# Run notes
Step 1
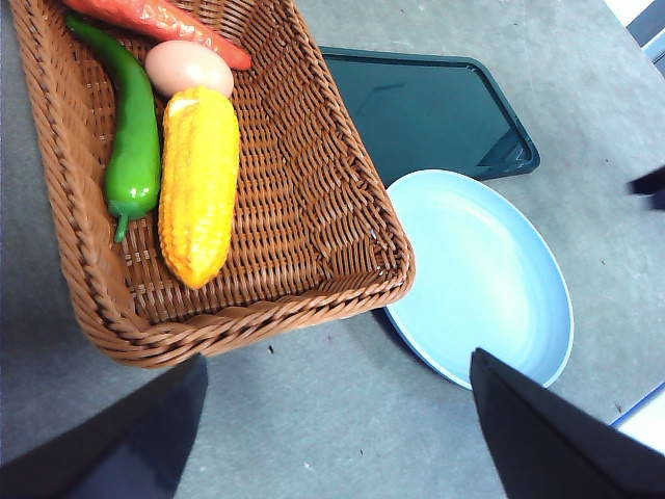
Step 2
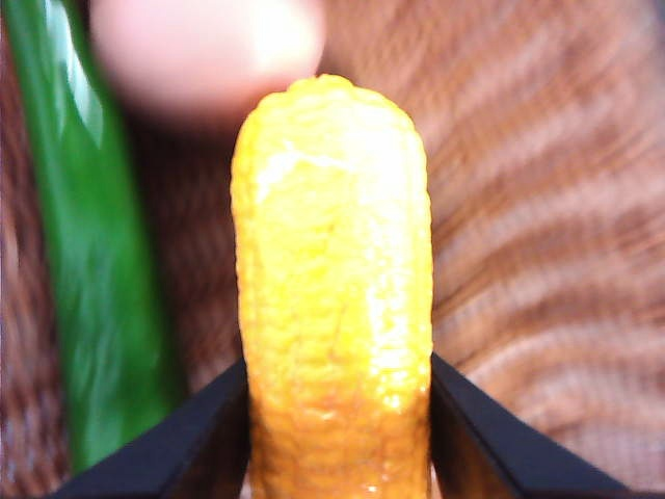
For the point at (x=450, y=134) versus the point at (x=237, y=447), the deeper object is the point at (x=450, y=134).
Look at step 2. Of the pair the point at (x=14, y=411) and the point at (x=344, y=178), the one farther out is the point at (x=14, y=411).
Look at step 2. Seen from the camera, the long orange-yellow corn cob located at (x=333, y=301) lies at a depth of 8.9 centimeters.
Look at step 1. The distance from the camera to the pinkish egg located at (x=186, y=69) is 32.3 centimeters.
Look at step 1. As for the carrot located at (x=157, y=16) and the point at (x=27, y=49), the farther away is the carrot located at (x=157, y=16).
